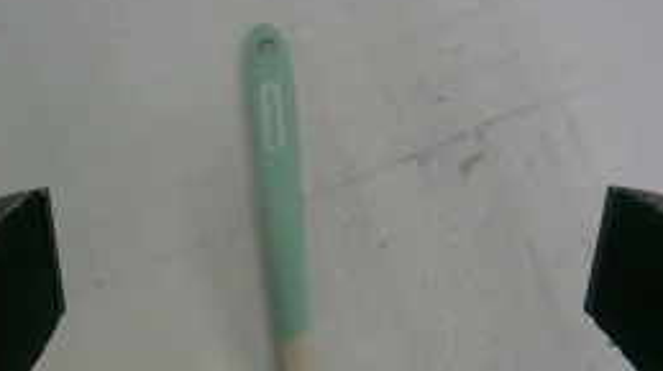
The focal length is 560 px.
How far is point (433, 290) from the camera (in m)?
0.190
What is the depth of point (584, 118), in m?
0.196
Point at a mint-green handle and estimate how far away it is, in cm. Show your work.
Position in the image: (272, 103)
Edges: (264, 26), (296, 336)
Apparent size = sqrt((296 - 264)^2 + (336 - 26)^2) = 312 px
Real size ≈ 10.9 cm
Distance = focal length * real size / apparent size = 560 * 10.9 / 312 = 19.6 cm
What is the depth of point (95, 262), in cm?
19.1
